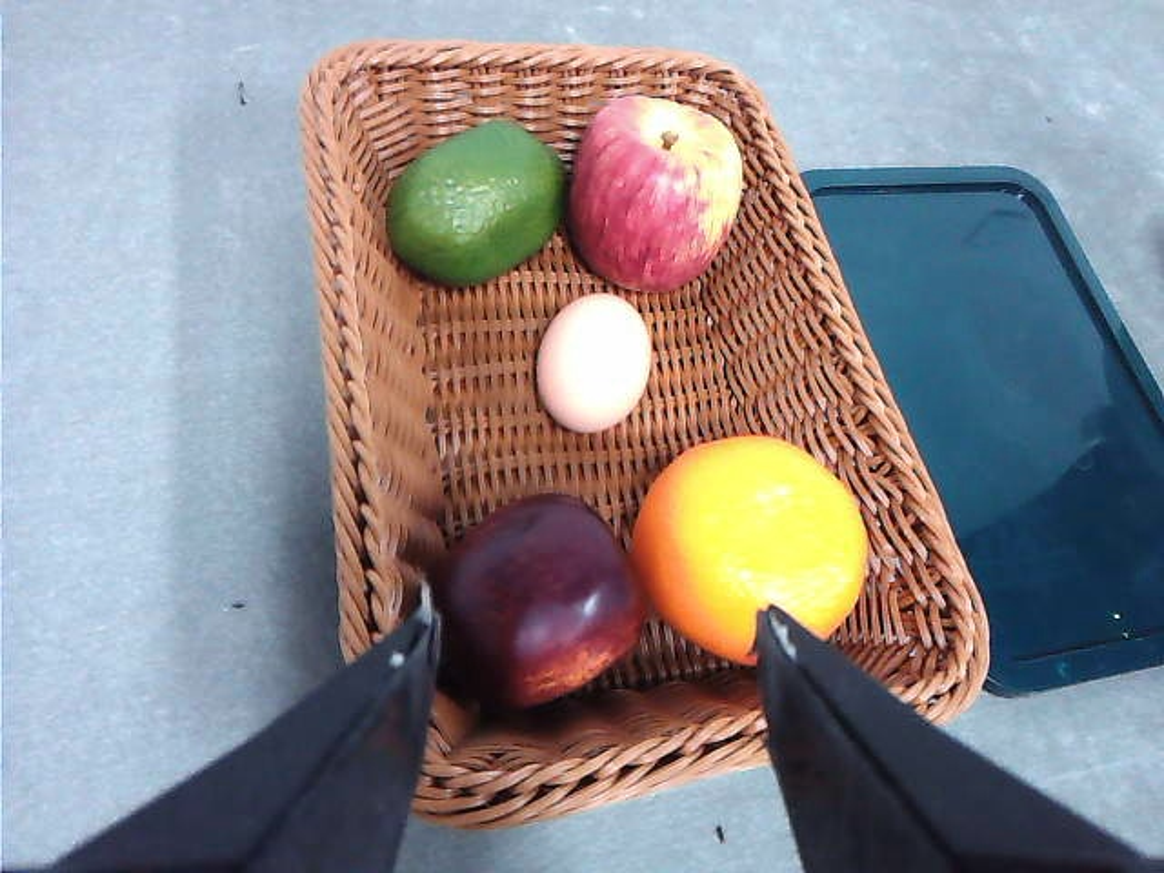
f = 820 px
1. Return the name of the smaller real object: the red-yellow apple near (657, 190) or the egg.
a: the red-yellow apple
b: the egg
b: the egg
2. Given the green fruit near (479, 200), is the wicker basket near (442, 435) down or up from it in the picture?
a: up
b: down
b: down
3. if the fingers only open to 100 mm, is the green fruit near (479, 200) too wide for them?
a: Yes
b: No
b: No
